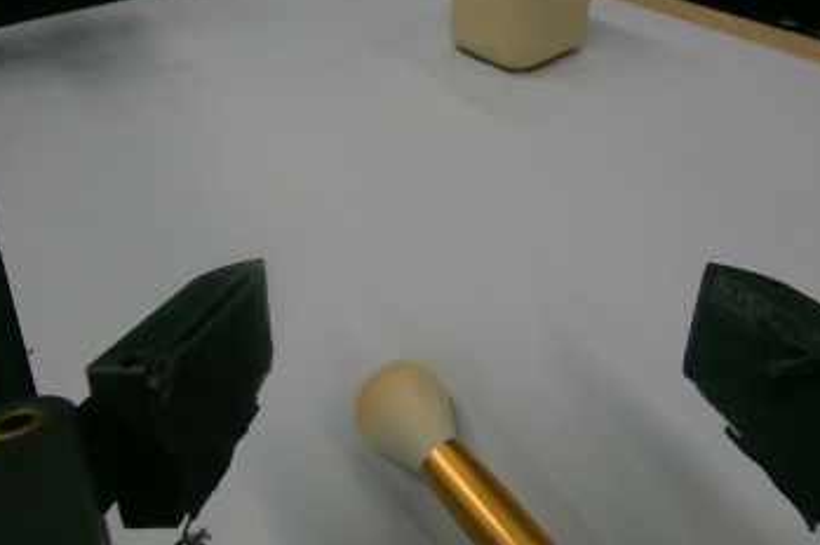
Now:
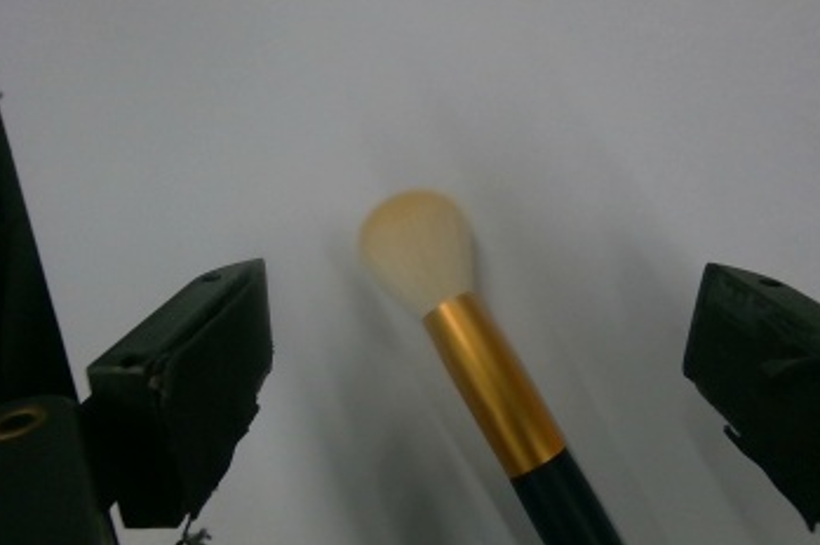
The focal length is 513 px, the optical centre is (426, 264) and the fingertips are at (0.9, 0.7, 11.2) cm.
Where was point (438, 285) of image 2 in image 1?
[427, 434]
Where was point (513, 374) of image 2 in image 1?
[505, 500]
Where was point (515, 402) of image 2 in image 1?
[513, 526]
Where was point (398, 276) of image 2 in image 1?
[391, 433]
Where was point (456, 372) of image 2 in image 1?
[455, 509]
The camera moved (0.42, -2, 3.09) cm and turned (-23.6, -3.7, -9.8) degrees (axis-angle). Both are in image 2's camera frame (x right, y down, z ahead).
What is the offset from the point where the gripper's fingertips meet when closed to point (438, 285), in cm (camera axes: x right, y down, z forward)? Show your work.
Same point in image 1: (427, 434)
Lens distortion: small
Without the rotation = (427, 434) rotated by (23.6, 3.7, 9.8) degrees = (450, 218)
Disparity in y = 218 - 285 = -67 px
Pixels from centre = 218 - 264 = -46 px
Depth = (focal length * move down - pixels from centre * move ahead) / disparity = (513 * (-2) - (-46) * 3.09) / (-67) = (-1026 - (-142.14)) / (-67) = -883.86 / (-67) = 13.2 cm
Right of the camera = (x - centre x) * depth / focal length = (438 - 426) * 13.2 / 513 = 0.3 cm
Down from the camera = (y - centre y) * depth / focal length = (285 - 264) * 13.2 / 513 = 0.5 cm
Offset = (right, down, depth) - fingertips = (0.3, 0.5, 13.2) - (0.9, 0.7, 11.2) = (-0.6, -0.2, 2.0) cm
Between the fingers? no
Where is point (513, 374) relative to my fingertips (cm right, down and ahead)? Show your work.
Same point in image 1: (505, 500)
Lens distortion: small
Without the rotation = (505, 500) rotated by (23.6, 3.7, 9.8) degrees = (510, 287)
Disparity in y = 287 - 374 = -87 px
Pixels from centre = 287 - 264 = 23 px
Depth = (focal length * move down - pixels from centre * move ahead) / disparity = (513 * (-2) - 23 * 3.09) / (-87) = (-1026 - 71.07) / (-87) = -1097.07 / (-87) = 12.6 cm
Right of the camera = (x - centre x) * depth / focal length = (513 - 426) * 12.6 / 513 = 2.1 cm
Down from the camera = (y - centre y) * depth / focal length = (374 - 264) * 12.6 / 513 = 2.7 cm
Offset = (right, down, depth) - fingertips = (2.1, 2.7, 12.6) - (0.9, 0.7, 11.2) = (1.2, 2.0, 1.4) cm
Between the fingers? no
